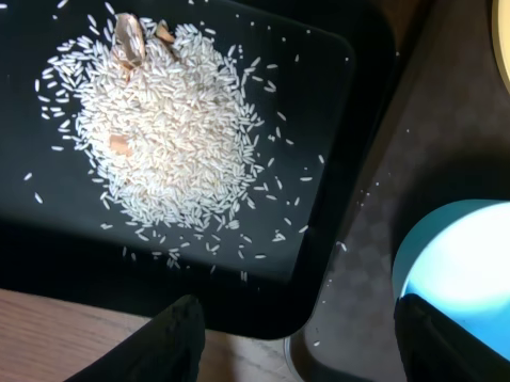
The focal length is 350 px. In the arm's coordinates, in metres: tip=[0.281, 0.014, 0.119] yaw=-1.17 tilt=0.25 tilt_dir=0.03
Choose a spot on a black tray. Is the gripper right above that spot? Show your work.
Black tray: at (34, 248)
Going straight down, the gripper lands at: (277, 200)
Offset right in the picture ~ -0.150 m
Offset up in the picture ~ -0.028 m
Picture right, in the arm's axes = (cos(yaw), sin(yaw)) = (cos(-1.17), sin(-1.17)) = (0.390, -0.921)
Picture up, in the arm's axes = (-sin(yaw), cos(yaw)) = (0.921, 0.390)
Move = offset right * picture right + offset up * picture up = -0.150 * (0.390, -0.921) + (-0.028) * (0.921, 0.390) = (-0.084, 0.127) m
New position = tip + move = (0.281, 0.014) + (-0.084, 0.127) = (0.197, 0.141) m
Length of the move = sqrt((-0.084)**2 + 0.127**2) = 0.152 m
Lined up (within 0.02 m)? 0.152 >= 0.02, so no
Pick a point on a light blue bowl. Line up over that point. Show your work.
Light blue bowl: at (497, 259)
Going straight down, the gripper lands at: (277, 200)
Offset right in the picture ~ 0.153 m
Offset up in the picture ~ -0.044 m
Picture right, in the arm's axes = (cos(yaw), sin(yaw)) = (cos(-1.17), sin(-1.17)) = (0.390, -0.921)
Picture up, in the arm's axes = (-sin(yaw), cos(yaw)) = (0.921, 0.390)
Move = offset right * picture right + offset up * picture up = 0.153 * (0.390, -0.921) + (-0.044) * (0.921, 0.390) = (0.019, -0.158) m
New position = tip + move = (0.281, 0.014) + (0.019, -0.158) = (0.300, -0.144) m
Length of the move = sqrt(0.019**2 + (-0.158)**2) = 0.159 m
Lined up to begin with (within 0.02 m)? 0.159 >= 0.02, so no
